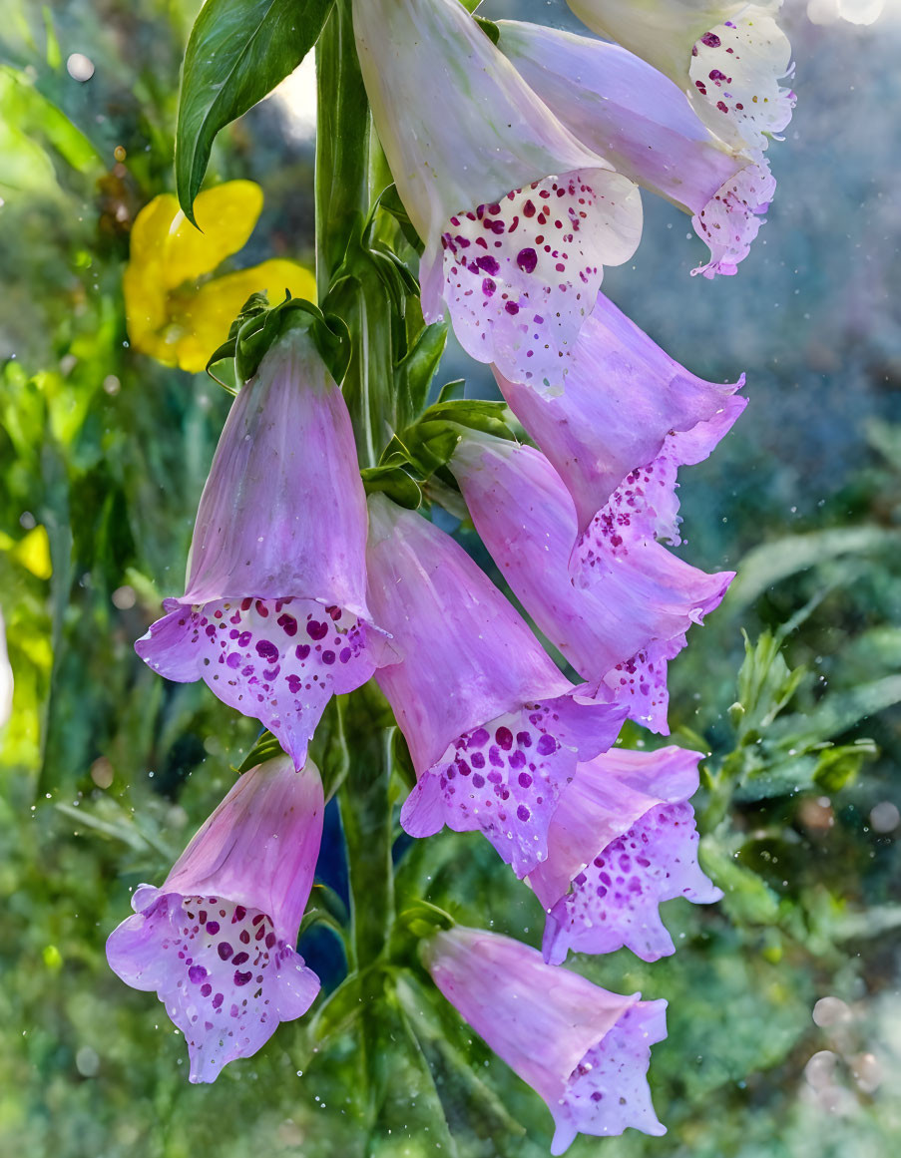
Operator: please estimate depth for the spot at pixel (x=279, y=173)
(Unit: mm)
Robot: ~244 millimetres.
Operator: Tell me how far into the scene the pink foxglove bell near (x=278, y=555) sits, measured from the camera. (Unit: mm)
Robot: ~175 millimetres.
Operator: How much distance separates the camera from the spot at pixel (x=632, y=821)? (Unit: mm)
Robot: ~205 millimetres.
